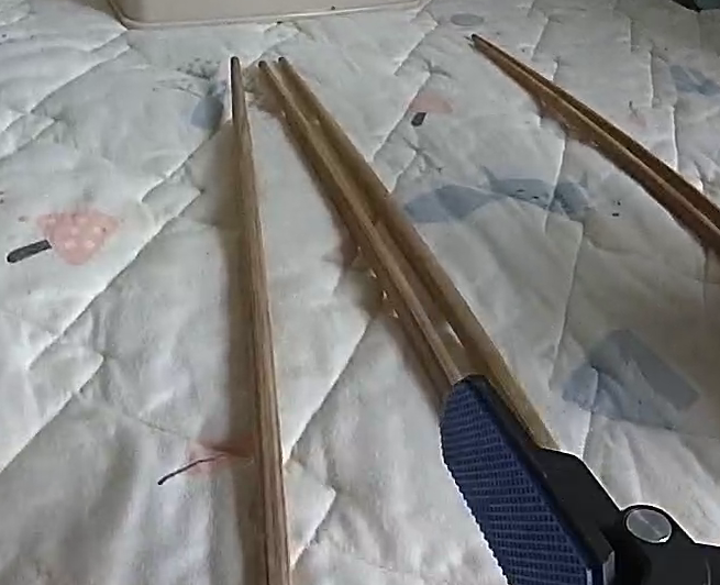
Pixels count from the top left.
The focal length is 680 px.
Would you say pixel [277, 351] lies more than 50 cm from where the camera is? No
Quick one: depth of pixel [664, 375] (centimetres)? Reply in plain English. About 21.3 cm.
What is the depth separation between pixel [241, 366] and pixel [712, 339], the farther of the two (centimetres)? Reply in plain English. About 4.3 cm further away.
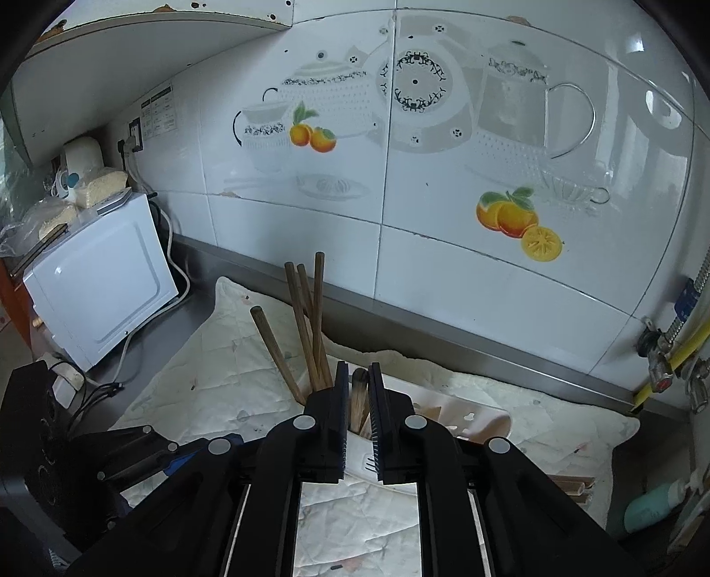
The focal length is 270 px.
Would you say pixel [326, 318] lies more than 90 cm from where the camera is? No
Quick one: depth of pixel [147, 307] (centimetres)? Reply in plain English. About 45.6 cm.
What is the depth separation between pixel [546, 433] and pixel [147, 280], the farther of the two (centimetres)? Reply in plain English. About 13.7 cm further away.
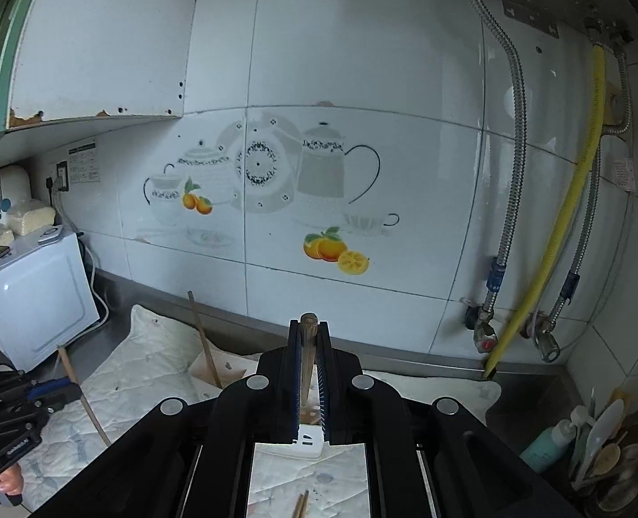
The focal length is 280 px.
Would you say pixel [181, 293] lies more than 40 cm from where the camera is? Yes
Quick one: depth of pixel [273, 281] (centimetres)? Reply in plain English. About 45.5 cm.
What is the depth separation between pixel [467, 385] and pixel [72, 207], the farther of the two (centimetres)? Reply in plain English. About 14.9 cm further away.
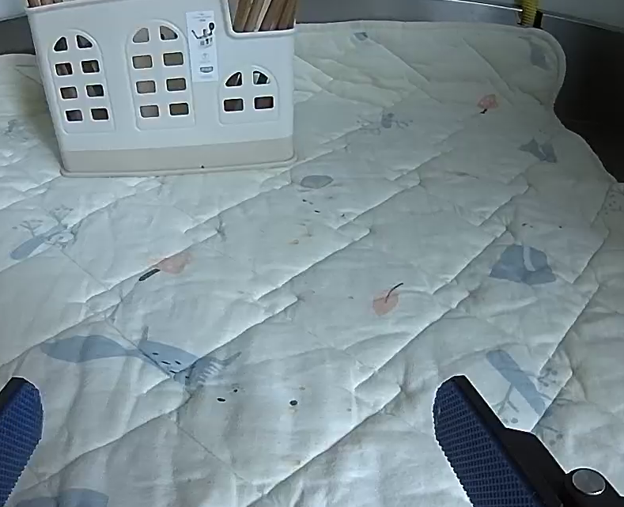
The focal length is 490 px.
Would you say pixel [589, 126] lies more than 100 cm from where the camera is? No
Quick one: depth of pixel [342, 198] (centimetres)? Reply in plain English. About 34.2 cm.
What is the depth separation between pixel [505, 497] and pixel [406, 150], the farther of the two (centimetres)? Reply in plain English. About 33.0 cm further away.
